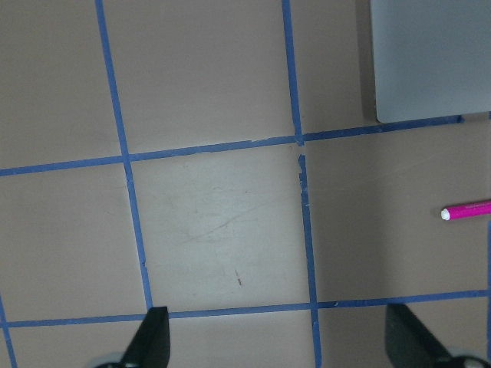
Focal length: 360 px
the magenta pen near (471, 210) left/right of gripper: right
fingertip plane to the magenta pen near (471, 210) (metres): 0.300
